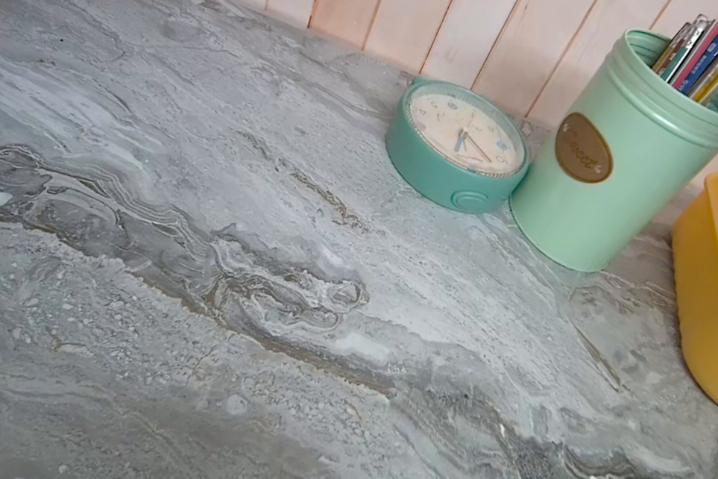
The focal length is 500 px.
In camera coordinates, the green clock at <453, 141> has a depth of 0.418m.
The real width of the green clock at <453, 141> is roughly 0.111m.
